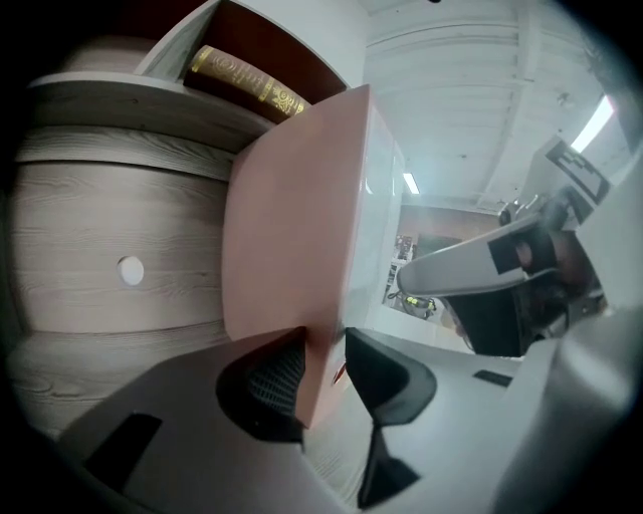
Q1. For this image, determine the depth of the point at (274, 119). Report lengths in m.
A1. 0.142m

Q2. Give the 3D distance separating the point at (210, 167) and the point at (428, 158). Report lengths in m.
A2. 3.567m

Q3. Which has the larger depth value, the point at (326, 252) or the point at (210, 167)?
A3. The point at (210, 167)

